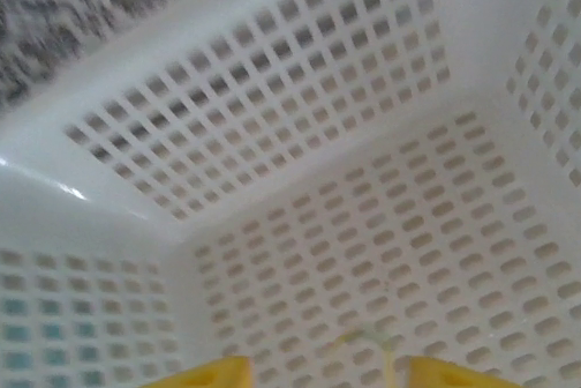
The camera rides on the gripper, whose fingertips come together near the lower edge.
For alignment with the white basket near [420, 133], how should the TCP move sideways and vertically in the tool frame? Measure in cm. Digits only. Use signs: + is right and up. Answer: +4.9, +0.5
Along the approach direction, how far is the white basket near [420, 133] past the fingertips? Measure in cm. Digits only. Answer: 16.0
